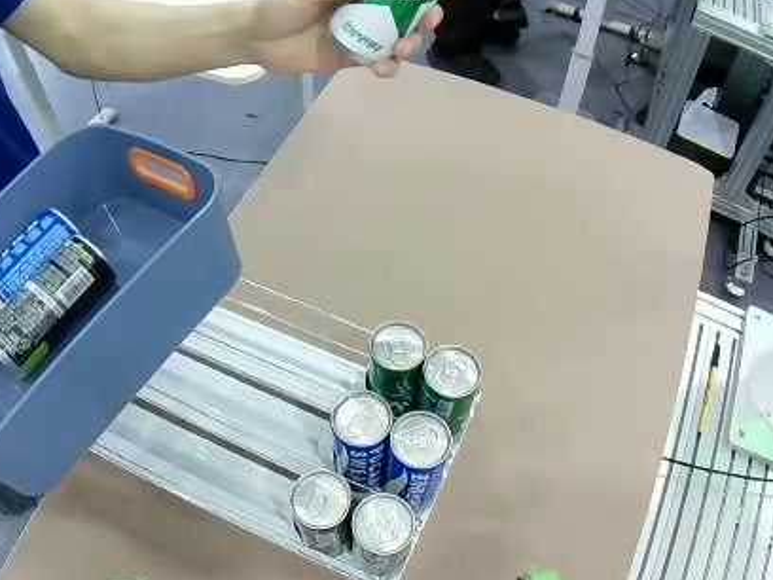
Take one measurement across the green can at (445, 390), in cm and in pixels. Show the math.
True size: about 4.9 cm
Endpoints: (421, 388), (478, 393)
Size in pixels = sqrt((478 - 421)^2 + (393 - 388)^2) = 57 px
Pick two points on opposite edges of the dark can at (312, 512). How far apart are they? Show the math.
True size: about 4.5 cm
Endpoints: (292, 512), (347, 512)
Size in pixels = 347 - 292 = 55 px
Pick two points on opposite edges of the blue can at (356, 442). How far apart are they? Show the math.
True size: about 4.4 cm
Endpoints: (334, 442), (387, 442)
Size in pixels = 387 - 334 = 53 px
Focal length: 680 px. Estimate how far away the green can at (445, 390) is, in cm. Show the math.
Depth = focal length * true size / size in pixels = 680 * 4.9 / 57 = 58.5 cm
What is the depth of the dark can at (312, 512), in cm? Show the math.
Depth = focal length * true size / size in pixels = 680 * 4.5 / 55 = 55.6 cm
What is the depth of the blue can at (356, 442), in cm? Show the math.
Depth = focal length * true size / size in pixels = 680 * 4.4 / 53 = 56.5 cm
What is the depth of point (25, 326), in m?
0.482
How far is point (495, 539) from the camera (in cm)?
66.2
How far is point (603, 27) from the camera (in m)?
2.475
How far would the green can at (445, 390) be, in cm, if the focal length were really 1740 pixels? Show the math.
Depth = focal length * true size / size in pixels = 1740 * 4.9 / 57 = 149.6 cm
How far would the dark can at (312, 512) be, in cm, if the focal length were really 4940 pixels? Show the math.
Depth = focal length * true size / size in pixels = 4940 * 4.5 / 55 = 404.2 cm
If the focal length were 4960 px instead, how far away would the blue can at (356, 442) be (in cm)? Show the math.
Depth = focal length * true size / size in pixels = 4960 * 4.4 / 53 = 411.8 cm
